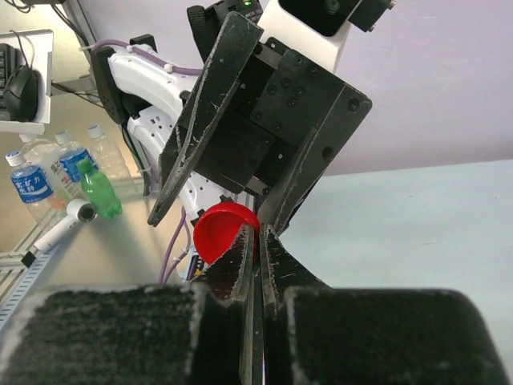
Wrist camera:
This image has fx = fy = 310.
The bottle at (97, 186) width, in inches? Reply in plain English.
It's about 2.4 inches across.
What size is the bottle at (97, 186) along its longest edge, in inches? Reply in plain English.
I'd say 6.3 inches.
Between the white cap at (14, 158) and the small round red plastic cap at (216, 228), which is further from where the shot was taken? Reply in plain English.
That would be the white cap.
